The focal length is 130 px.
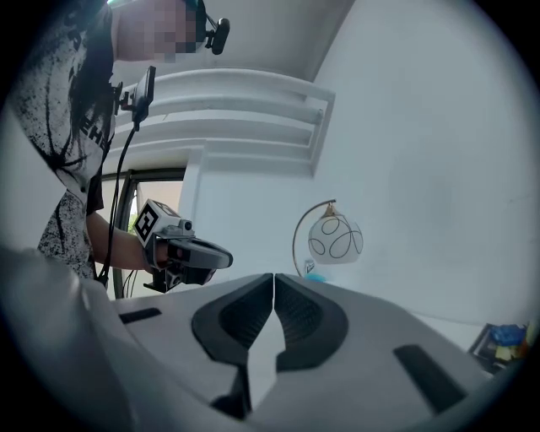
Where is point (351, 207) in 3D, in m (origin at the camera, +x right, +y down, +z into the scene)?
(0.429, -0.033, 0.621)

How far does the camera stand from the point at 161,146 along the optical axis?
0.828m

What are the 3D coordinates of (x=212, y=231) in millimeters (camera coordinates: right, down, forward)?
(-399, 123, 805)

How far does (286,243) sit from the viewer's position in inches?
34.82

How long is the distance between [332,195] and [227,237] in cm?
75.1

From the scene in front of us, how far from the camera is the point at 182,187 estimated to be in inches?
30.88

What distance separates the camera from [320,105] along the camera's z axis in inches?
31.68

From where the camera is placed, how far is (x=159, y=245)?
0.178 metres

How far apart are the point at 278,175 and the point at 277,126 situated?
1.450ft

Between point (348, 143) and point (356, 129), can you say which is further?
point (348, 143)

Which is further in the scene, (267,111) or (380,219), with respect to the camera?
(267,111)

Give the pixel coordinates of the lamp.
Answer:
(335, 239)

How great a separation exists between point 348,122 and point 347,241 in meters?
0.739

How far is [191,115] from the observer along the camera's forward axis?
785mm

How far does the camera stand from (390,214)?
0.395m

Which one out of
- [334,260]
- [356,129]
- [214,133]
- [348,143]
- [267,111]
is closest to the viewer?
[334,260]

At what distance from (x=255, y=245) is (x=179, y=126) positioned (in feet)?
3.890

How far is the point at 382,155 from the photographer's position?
1.342 feet
